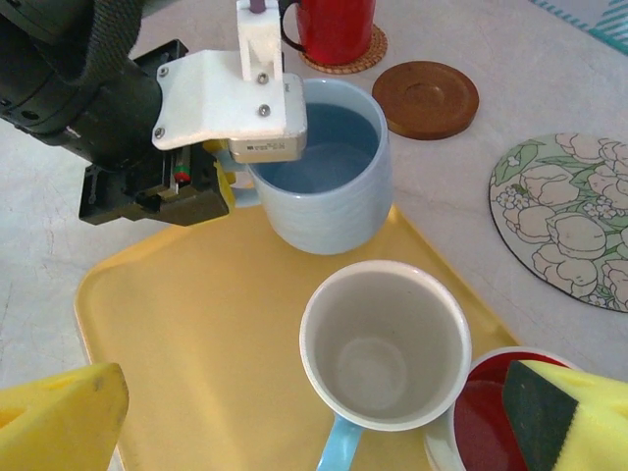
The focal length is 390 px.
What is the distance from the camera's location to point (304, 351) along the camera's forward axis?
186 mm

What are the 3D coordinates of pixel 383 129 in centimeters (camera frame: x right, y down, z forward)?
(4.4, -6.4, 23.0)

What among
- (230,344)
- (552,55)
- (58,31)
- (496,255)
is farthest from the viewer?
(552,55)

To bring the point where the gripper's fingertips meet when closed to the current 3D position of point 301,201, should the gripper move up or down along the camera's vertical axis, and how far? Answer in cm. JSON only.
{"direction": "up", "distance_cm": 5.6}

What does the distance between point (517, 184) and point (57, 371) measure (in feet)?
1.367

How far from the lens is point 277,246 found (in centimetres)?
33.3

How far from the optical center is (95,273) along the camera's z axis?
0.324 metres

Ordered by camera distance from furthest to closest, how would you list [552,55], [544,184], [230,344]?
1. [552,55]
2. [544,184]
3. [230,344]

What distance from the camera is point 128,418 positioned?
0.271 metres

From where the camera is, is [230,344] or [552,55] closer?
[230,344]

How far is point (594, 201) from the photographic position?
33.6 centimetres

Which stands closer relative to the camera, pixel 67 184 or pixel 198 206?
pixel 198 206

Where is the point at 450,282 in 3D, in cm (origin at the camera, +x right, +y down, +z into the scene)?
(11.2, 3.6, 30.3)

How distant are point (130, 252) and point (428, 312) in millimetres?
251

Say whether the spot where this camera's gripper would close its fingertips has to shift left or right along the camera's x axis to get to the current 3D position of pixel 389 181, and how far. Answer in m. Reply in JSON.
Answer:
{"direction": "right", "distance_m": 0.051}

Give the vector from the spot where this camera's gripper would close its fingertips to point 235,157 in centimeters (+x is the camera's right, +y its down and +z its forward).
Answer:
(-3.9, -7.6, 10.4)

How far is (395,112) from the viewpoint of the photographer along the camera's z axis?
39.5cm

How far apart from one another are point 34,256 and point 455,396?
0.364m

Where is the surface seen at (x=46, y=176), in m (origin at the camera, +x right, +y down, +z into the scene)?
(-0.271, -0.063, 0.394)

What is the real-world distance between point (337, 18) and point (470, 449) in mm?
390

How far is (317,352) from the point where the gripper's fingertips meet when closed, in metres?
0.123

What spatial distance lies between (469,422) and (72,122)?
11.18 inches

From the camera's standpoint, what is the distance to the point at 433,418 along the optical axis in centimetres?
16.8

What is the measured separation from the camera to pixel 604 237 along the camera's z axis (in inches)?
12.52

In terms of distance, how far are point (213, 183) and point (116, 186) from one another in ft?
0.170

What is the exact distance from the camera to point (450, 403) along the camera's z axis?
17.1 cm

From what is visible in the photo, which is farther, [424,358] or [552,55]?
[552,55]
